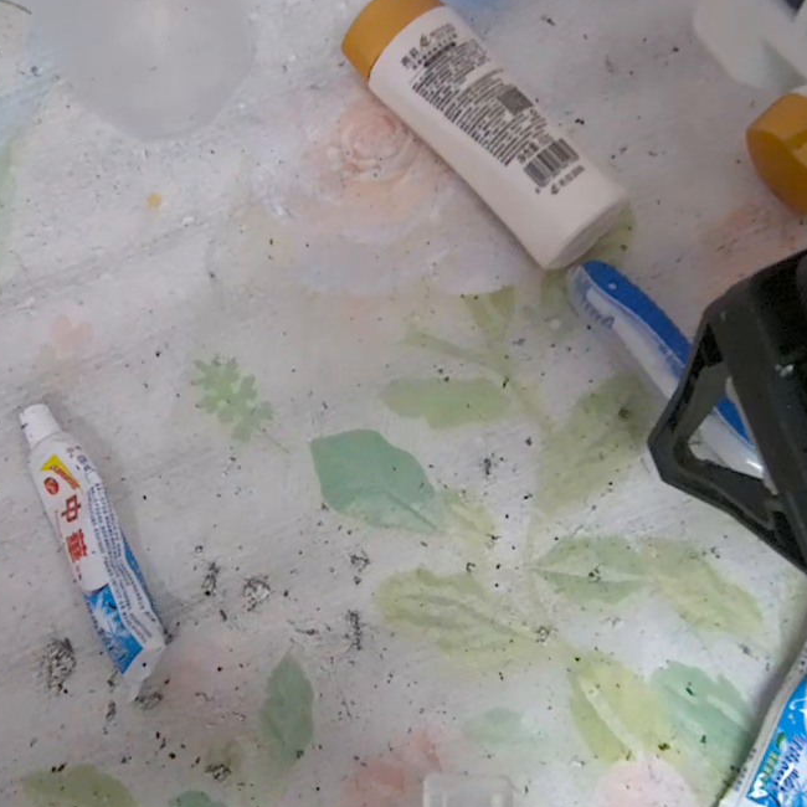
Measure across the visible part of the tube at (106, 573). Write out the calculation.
Physical size ≈ 9.8 cm
Edge pixels: (34, 404), (149, 673)
Apparent size = sqrt((149 - 34)^2 + (673 - 404)^2) = 293 px
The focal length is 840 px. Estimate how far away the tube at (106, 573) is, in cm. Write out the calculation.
Distance from the camera = focal length * physical size / apparent size = 840 * 9.8 / 293 = 28.1 cm
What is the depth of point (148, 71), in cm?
30.6
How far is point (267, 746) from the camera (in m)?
0.27
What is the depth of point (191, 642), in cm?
28.3
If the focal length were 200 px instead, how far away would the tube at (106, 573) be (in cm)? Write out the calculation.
Distance from the camera = focal length * physical size / apparent size = 200 * 9.8 / 293 = 6.7 cm
